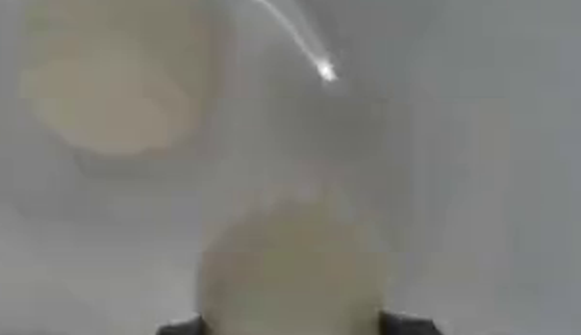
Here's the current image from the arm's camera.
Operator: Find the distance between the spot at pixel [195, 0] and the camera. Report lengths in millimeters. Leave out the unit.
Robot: 265
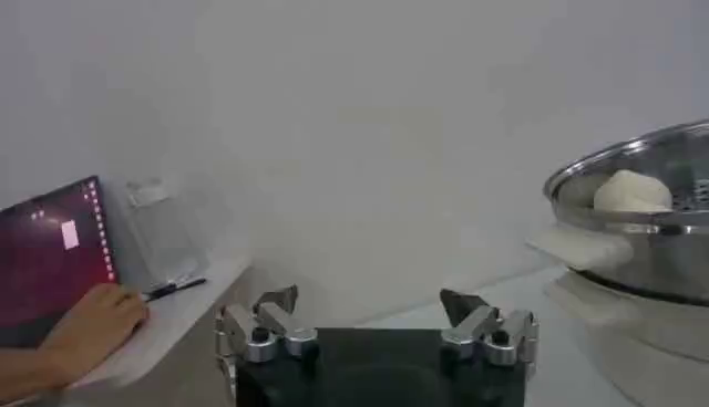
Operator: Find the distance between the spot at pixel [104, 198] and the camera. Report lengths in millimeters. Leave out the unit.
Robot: 728
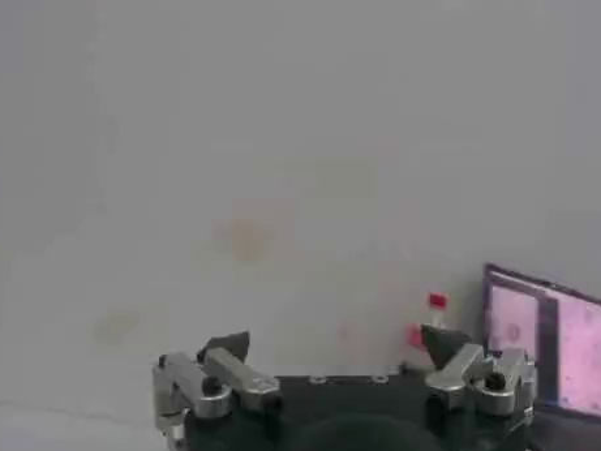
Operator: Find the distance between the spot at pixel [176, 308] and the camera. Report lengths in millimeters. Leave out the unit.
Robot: 661
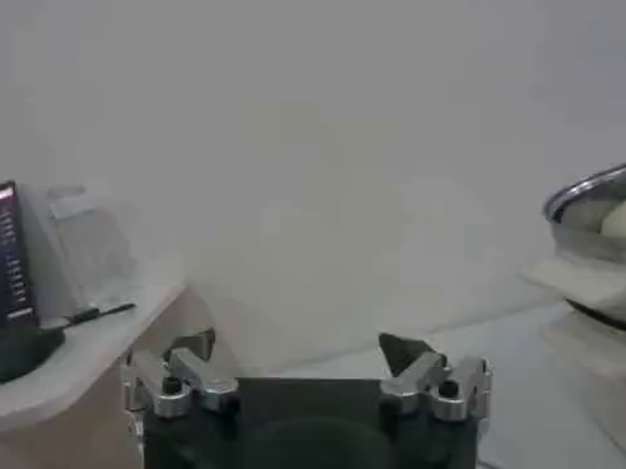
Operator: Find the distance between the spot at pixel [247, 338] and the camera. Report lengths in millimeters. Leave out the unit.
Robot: 729
